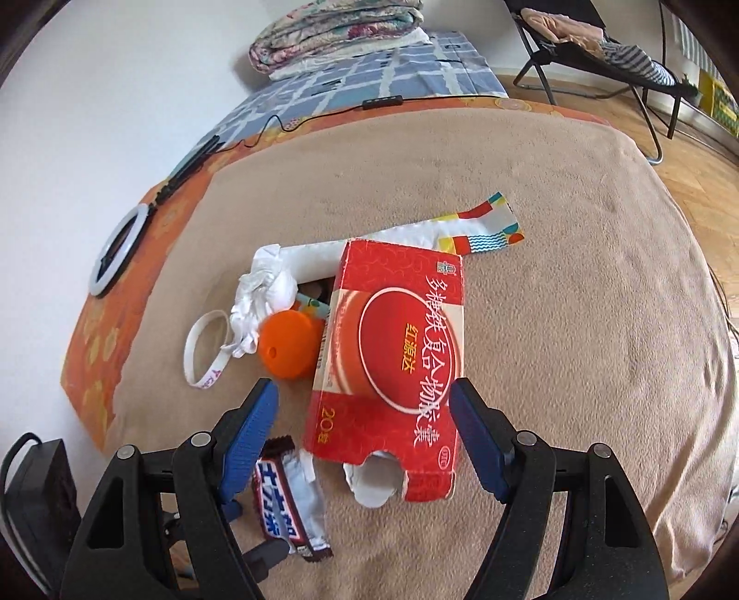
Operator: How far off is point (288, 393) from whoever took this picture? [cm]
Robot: About 18.4cm from the camera.
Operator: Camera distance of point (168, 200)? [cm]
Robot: Approximately 47.3cm.
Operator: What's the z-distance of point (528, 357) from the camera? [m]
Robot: The depth is 0.151m.
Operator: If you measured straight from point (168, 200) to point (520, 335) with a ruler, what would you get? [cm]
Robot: Roughly 65.4cm in a straight line.
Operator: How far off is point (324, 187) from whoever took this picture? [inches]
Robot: It's 11.0in away.
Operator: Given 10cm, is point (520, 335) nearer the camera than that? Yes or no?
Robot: No.
